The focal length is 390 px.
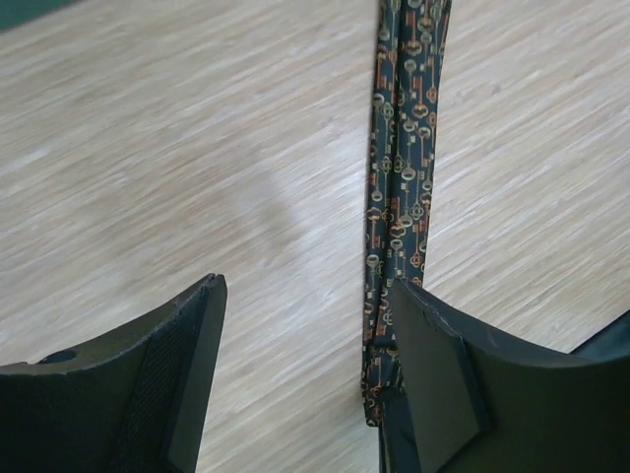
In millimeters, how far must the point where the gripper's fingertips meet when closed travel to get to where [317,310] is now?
150

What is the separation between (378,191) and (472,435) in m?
0.230

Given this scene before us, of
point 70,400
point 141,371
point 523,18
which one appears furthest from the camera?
point 523,18

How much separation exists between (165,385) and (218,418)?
22.1 cm

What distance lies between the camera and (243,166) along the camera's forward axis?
10.74 inches

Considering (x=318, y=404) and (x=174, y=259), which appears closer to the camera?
(x=174, y=259)

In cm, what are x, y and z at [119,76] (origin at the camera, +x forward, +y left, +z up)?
(25.0, 12.8, 10.6)

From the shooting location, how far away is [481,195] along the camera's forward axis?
0.319m

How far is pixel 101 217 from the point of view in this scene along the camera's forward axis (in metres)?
0.254

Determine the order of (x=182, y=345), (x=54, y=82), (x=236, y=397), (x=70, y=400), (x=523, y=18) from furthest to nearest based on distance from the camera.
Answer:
(x=523, y=18) > (x=236, y=397) > (x=54, y=82) > (x=182, y=345) > (x=70, y=400)

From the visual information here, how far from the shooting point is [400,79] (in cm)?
28.7

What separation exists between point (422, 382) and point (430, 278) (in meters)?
0.215

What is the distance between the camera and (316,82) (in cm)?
28.0

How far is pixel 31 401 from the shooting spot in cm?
4.8

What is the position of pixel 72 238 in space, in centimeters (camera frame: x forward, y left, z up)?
(25.1, 16.0, 0.0)

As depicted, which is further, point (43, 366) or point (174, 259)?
point (174, 259)

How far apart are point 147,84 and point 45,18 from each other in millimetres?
68

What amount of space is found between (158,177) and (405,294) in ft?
0.653

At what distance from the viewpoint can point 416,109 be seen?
29.1 centimetres

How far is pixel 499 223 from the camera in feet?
1.066

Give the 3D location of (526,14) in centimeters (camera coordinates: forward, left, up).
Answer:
(31.4, -17.3, 18.4)

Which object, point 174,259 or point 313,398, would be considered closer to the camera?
point 174,259

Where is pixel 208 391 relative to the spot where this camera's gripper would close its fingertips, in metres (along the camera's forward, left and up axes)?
(-0.022, 0.032, -0.032)

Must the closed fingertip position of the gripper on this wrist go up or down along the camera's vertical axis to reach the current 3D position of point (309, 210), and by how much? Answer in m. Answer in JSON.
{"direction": "up", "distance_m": 0.039}

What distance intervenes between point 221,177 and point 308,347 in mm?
141

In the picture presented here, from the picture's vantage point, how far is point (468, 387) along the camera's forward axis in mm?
78

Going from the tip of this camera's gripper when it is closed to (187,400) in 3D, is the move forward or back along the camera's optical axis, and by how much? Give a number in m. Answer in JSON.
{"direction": "back", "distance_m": 0.045}
